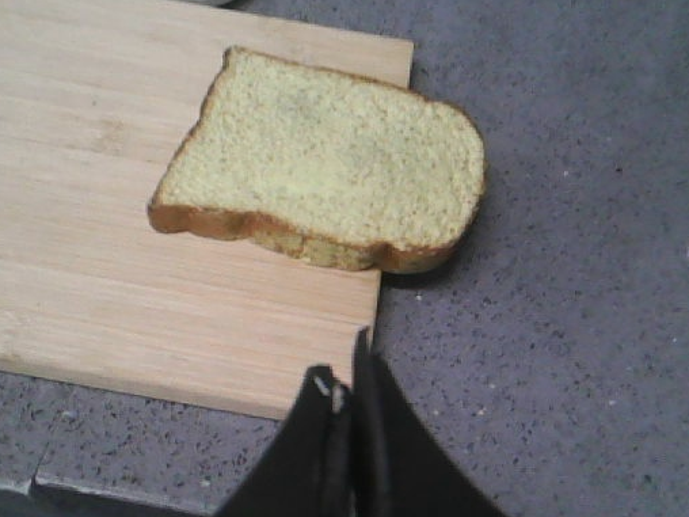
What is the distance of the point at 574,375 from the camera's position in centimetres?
29.5

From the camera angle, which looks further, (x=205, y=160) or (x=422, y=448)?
(x=205, y=160)

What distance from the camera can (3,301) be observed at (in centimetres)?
26.9

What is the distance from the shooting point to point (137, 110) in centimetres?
33.8

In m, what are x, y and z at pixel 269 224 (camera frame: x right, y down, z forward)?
(-0.032, -0.015, 0.285)

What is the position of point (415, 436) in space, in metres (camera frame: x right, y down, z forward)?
(0.009, 0.023, 0.088)

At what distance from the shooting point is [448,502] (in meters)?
0.07

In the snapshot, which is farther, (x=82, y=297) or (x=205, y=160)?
(x=205, y=160)

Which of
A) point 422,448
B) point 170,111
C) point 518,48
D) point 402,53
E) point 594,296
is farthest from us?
point 518,48

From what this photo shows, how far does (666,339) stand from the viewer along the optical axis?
0.31m

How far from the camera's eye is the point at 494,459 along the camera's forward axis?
0.885 ft

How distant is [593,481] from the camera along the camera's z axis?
26.9 cm

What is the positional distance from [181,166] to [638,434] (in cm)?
22.5

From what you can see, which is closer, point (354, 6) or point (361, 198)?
point (361, 198)

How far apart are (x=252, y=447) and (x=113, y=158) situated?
0.15 metres

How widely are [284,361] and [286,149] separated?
0.10 metres

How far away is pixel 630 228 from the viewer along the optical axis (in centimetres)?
34.6

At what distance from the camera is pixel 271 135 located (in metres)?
0.32

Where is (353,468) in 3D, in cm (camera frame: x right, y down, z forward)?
(0.1, 3.0, 9.9)

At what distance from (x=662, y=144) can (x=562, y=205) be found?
85 mm

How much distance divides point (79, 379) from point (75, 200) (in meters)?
0.09

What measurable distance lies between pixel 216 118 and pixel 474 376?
0.17 metres

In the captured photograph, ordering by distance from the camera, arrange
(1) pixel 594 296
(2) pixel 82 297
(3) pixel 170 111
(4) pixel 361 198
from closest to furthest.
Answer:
(2) pixel 82 297 < (4) pixel 361 198 < (1) pixel 594 296 < (3) pixel 170 111
